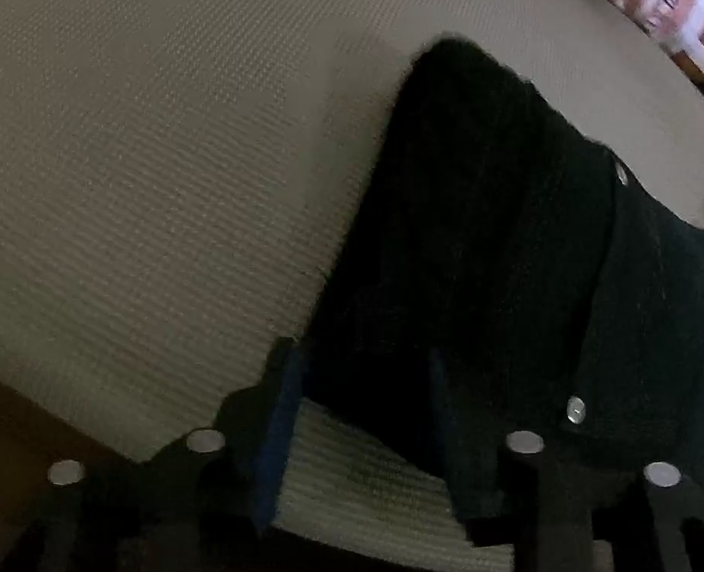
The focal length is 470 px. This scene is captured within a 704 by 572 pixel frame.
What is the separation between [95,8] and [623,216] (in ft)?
0.75

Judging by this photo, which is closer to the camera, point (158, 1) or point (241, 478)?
point (241, 478)

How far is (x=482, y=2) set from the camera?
23.7 cm

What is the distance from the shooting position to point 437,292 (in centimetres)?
12.9

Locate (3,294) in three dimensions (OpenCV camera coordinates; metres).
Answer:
(-0.098, 0.006, 0.104)

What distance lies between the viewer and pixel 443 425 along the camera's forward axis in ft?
0.30

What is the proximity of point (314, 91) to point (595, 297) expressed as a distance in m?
0.13

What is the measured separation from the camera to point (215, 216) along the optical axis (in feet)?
0.45

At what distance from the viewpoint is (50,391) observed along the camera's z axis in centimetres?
10.5

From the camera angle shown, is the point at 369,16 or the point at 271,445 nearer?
the point at 271,445

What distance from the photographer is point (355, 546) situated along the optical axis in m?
0.12

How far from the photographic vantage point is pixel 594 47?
282mm

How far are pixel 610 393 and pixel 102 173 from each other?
0.632 feet

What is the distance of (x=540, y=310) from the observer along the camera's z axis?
5.72 inches

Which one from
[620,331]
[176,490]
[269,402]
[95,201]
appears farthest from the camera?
[620,331]

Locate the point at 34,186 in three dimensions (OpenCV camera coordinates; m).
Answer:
(-0.097, -0.027, 0.115)

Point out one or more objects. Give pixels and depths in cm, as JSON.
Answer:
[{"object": "beige mattress", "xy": [92, 110], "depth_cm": 12.9}]
